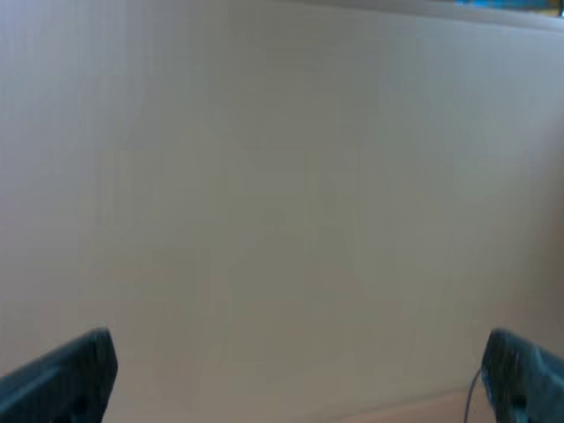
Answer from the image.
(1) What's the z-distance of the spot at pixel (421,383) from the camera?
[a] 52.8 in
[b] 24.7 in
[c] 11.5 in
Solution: [b]
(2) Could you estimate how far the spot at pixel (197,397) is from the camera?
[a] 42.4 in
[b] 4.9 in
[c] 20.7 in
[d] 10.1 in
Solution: [c]
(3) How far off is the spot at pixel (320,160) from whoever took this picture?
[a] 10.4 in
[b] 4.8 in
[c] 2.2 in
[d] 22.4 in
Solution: [d]
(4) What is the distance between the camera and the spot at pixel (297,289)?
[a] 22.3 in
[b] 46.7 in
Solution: [a]
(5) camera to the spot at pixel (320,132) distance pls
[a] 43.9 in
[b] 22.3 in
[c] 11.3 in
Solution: [b]
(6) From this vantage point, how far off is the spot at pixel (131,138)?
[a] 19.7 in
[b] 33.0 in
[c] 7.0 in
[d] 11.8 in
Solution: [a]
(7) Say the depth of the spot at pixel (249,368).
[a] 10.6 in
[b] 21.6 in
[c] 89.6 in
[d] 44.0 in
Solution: [b]
